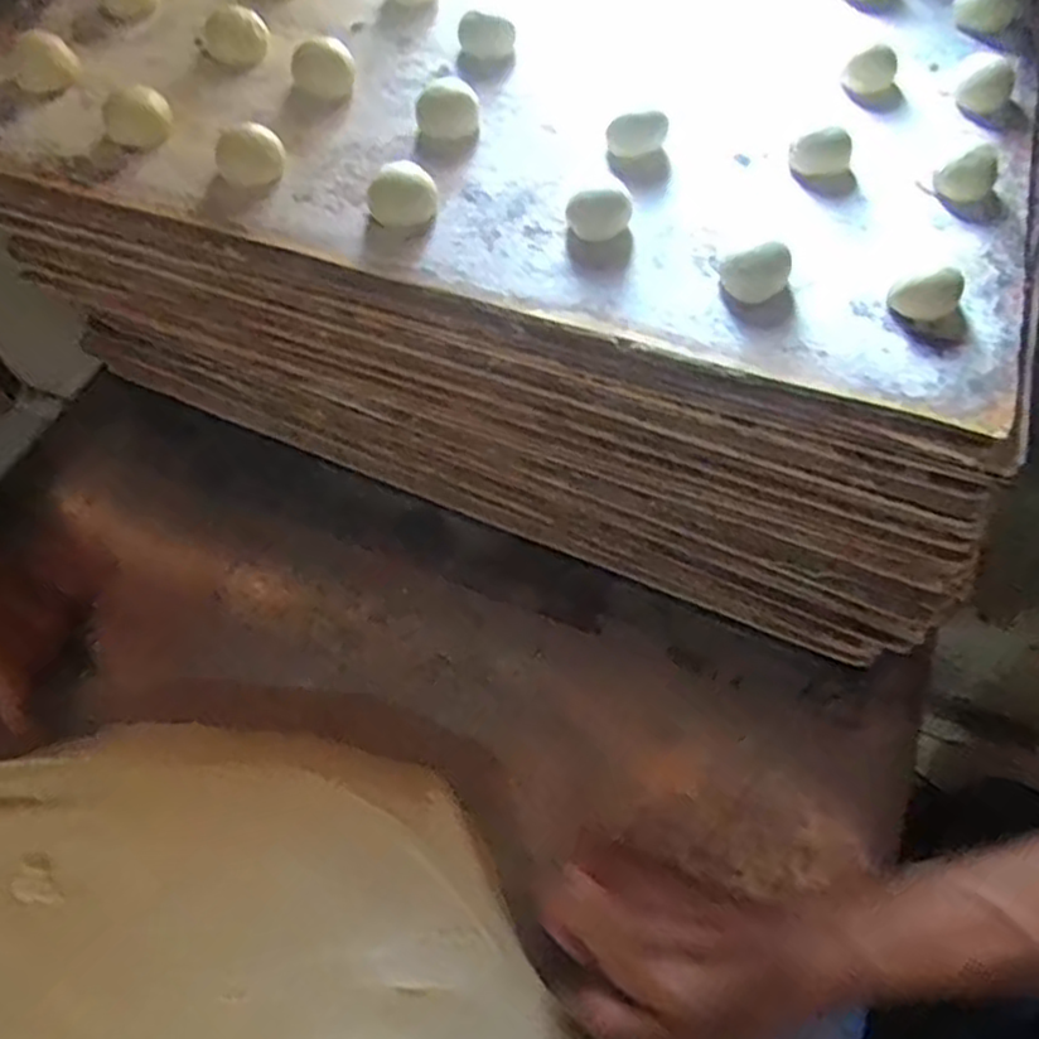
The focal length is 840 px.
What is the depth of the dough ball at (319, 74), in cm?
47.6
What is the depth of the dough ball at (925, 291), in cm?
39.8
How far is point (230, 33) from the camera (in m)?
0.480
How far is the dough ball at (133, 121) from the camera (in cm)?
46.2
